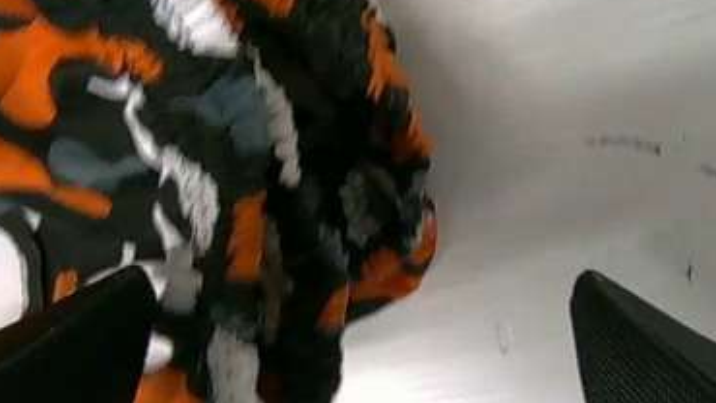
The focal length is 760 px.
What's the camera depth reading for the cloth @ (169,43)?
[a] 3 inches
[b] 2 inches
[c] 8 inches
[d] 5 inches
d
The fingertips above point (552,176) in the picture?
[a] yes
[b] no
b
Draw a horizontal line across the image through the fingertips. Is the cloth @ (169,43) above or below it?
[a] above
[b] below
a
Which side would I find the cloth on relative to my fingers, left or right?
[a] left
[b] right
a
